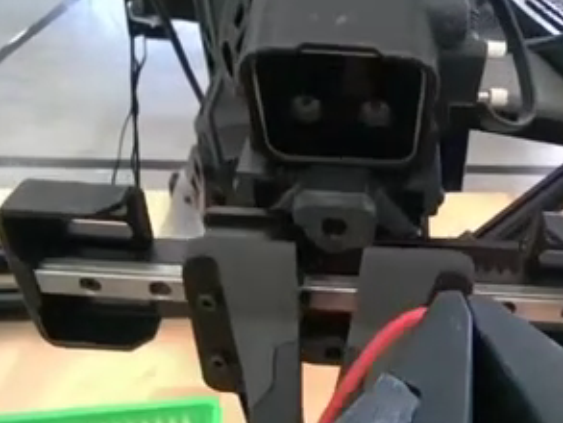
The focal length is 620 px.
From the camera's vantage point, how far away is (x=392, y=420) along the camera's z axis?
6.3 centimetres

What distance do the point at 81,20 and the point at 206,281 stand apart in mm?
3941

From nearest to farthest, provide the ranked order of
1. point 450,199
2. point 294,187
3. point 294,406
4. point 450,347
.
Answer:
point 450,347 → point 294,406 → point 294,187 → point 450,199

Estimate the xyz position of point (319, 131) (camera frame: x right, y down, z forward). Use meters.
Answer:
(0.011, -0.022, 0.173)

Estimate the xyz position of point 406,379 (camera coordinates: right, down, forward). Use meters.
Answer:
(0.015, 0.020, 0.072)

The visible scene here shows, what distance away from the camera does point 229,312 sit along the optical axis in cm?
16.1

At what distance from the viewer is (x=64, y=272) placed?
0.638 ft

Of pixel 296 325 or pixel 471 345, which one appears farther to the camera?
pixel 296 325

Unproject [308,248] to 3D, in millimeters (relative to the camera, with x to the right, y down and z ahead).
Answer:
(8, 11, 183)

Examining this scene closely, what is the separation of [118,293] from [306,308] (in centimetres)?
5.7

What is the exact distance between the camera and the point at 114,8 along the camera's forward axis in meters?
3.967

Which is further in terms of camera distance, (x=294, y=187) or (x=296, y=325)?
(x=294, y=187)

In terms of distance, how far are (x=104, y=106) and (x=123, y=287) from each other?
109.14 inches

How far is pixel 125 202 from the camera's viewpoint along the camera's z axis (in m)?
0.189

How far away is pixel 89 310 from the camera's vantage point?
213 mm

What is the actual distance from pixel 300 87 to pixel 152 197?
47.2 centimetres

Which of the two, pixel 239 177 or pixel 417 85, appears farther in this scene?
pixel 239 177

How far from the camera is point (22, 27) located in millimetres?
3681

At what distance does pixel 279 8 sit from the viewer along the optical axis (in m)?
0.158

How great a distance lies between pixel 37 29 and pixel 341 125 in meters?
3.860

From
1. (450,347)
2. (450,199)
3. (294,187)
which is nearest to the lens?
(450,347)

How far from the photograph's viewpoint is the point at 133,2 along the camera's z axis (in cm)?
87.6

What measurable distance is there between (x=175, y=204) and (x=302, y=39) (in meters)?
0.439
